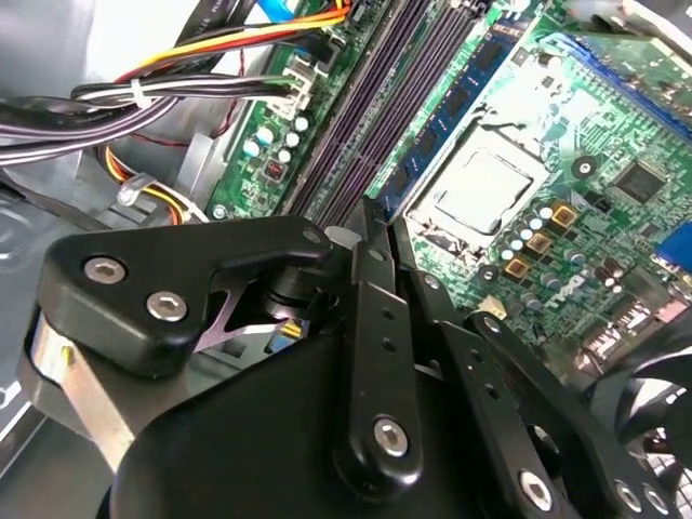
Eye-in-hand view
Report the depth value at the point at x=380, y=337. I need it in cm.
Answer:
~8.5 cm
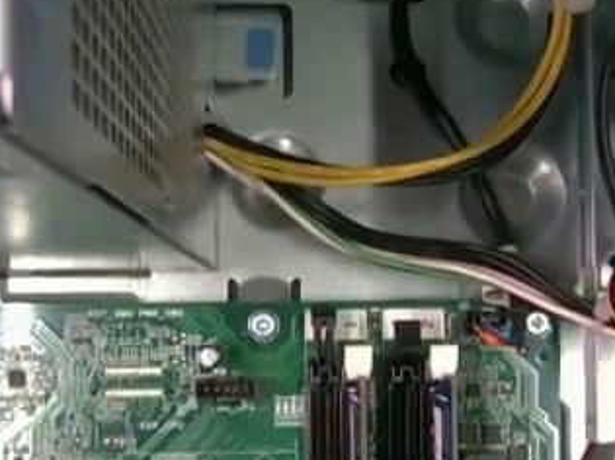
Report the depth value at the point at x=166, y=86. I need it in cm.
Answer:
~14.9 cm
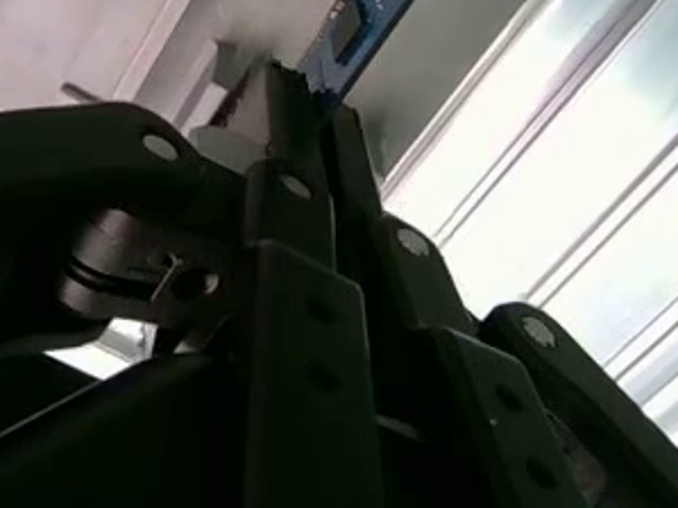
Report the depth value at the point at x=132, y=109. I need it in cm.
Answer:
~11.5 cm
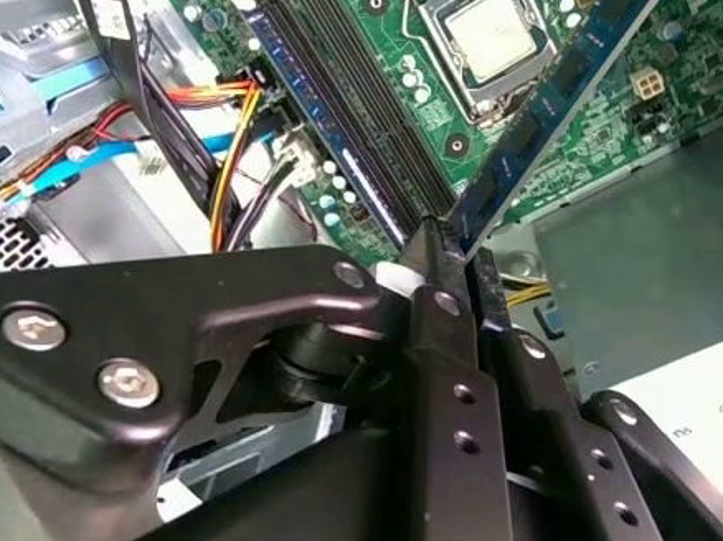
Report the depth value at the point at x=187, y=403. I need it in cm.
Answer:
~7.6 cm
